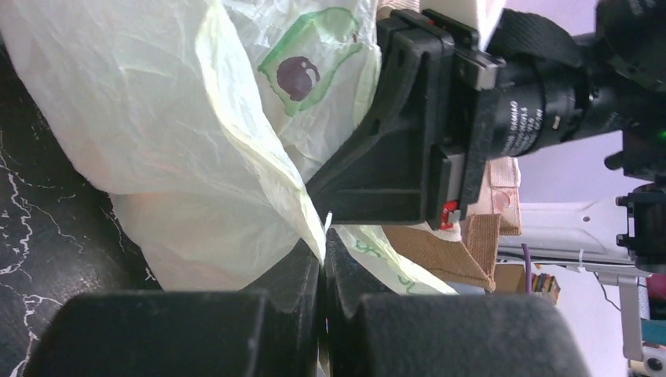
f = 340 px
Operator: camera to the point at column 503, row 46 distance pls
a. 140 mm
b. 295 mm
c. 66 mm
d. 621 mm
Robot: a
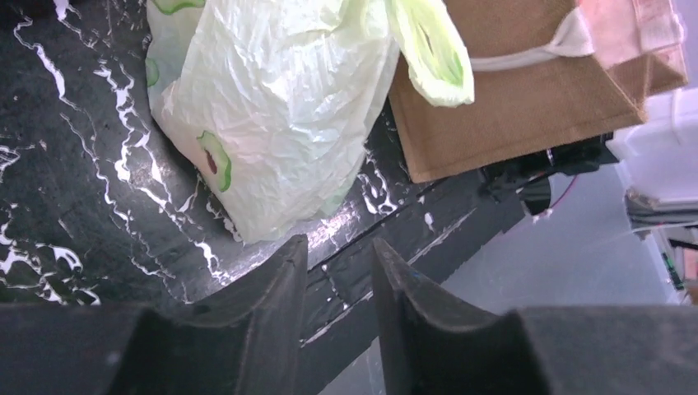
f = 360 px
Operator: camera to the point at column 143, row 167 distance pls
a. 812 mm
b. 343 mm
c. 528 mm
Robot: b
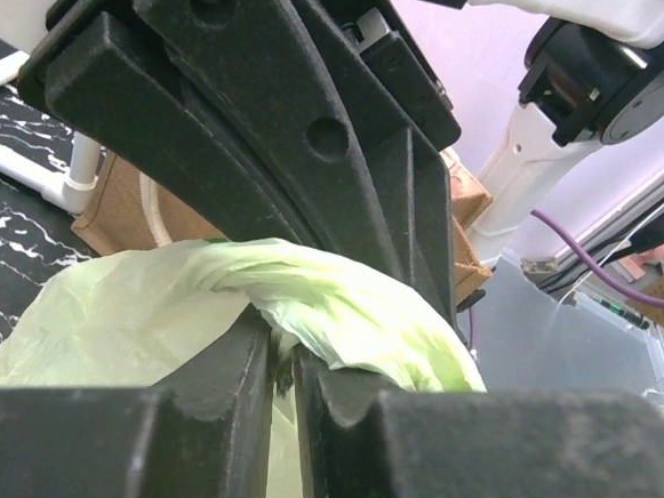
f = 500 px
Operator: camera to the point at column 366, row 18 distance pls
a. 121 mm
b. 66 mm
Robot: a
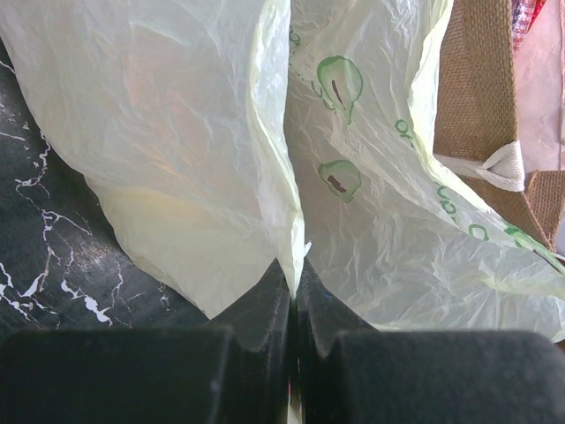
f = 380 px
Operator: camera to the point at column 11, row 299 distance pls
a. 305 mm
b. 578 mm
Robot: a
